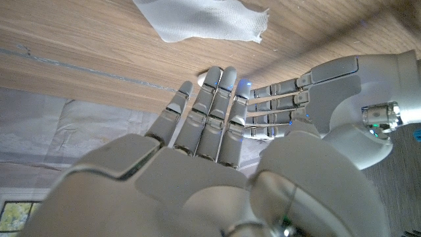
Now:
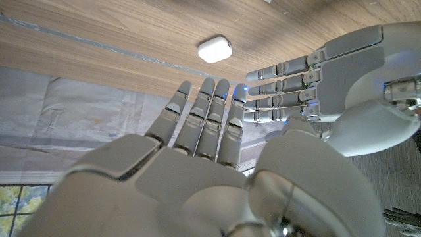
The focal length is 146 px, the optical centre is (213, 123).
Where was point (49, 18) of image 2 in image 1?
[67, 56]
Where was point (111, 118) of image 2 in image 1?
[118, 136]
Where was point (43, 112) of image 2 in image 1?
[57, 132]
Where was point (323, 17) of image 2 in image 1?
[312, 53]
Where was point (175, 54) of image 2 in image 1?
[177, 82]
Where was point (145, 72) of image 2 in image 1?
[150, 96]
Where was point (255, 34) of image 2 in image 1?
[249, 66]
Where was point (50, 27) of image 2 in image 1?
[68, 63]
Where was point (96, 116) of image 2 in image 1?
[104, 135]
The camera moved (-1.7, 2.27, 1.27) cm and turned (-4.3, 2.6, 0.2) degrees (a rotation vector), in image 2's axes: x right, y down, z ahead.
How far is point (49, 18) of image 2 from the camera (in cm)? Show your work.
Same point in image 1: (67, 56)
Lens distortion: small, but non-square pixels can throw off triangulation
Depth by eye ~ 23.0 cm
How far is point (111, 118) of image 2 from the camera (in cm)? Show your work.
Same point in image 1: (118, 136)
Lens distortion: small
With the camera's turn undone = (118, 136) rotated by (4.3, -2.6, -0.2) degrees = (109, 126)
Disparity in y = 126 - 118 = 8 px, too small to triangulate
Depth by eye ~ 49.8 cm
